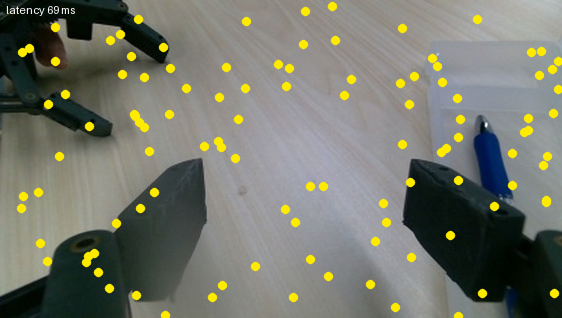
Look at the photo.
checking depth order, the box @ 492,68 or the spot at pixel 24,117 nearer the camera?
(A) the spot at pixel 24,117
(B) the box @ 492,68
B
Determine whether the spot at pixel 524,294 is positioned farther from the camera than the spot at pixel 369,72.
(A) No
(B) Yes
A
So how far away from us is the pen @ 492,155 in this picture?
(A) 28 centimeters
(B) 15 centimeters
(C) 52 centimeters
B
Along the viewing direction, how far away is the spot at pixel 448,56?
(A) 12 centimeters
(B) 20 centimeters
B
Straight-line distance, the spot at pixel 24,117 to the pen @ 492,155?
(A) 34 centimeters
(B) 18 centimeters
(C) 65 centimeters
A
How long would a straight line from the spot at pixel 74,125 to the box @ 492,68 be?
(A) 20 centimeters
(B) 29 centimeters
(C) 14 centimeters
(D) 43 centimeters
B
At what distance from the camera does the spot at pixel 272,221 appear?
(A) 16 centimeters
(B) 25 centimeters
A
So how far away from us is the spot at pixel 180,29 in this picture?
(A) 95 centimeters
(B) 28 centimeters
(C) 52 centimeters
B
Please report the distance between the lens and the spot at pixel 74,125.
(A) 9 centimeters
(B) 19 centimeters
B
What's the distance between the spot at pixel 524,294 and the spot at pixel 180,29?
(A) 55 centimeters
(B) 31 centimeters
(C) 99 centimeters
B
